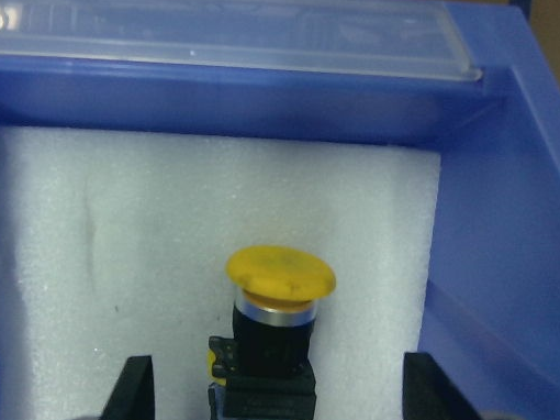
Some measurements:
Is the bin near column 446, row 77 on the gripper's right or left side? Right
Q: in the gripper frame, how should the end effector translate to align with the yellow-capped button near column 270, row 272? 0.1 cm to the left, 3.0 cm up
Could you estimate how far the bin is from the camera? 15.5 cm
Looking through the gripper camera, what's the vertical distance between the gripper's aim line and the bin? 9.2 cm up
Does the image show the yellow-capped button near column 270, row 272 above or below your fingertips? Above
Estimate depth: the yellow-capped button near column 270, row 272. 17.0 cm
